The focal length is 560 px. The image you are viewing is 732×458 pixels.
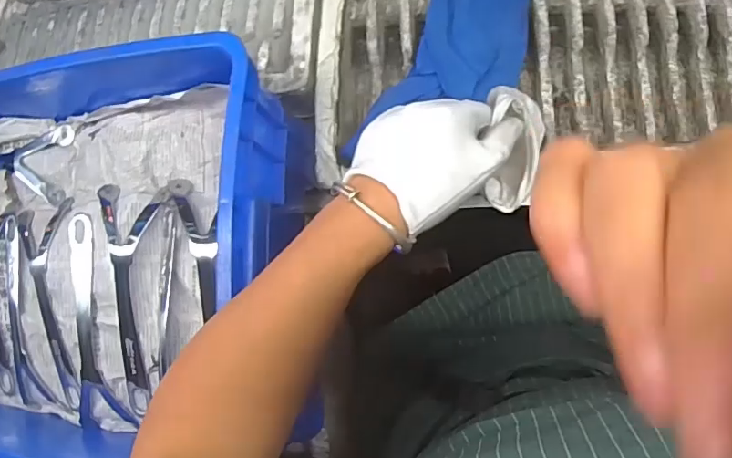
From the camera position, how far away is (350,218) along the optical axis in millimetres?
329

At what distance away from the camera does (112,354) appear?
501 mm

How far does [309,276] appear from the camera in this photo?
1.057ft

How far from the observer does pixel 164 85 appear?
19.31 inches

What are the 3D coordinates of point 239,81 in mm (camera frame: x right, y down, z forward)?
(-98, -105, 402)

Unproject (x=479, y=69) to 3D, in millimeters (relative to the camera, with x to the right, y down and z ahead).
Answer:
(105, -151, 509)

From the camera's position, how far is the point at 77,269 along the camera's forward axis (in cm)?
50.8

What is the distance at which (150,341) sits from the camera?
1.624 feet

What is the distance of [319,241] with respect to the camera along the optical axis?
332 millimetres

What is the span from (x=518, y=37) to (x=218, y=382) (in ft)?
1.349

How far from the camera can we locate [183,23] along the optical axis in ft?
2.008

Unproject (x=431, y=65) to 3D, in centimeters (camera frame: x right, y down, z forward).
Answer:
(5.9, -15.4, 51.5)

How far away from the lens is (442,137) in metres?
0.330
